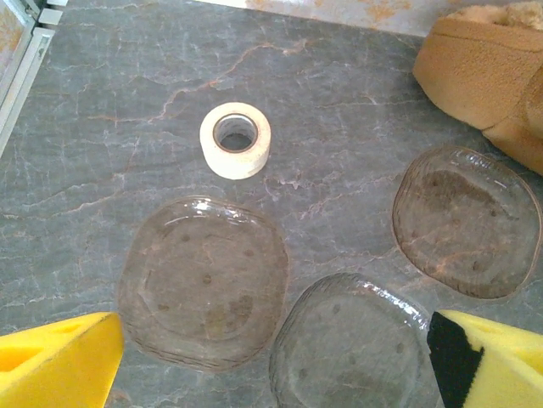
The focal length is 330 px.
Q: From the wrist camera's view, which side of the brown plush toy faces away from the gripper: left or right?
A: right
Q: Supposing the image were spun a quarter turn twice, would the white tape roll lie to the left or right of the brown plush toy?
A: right
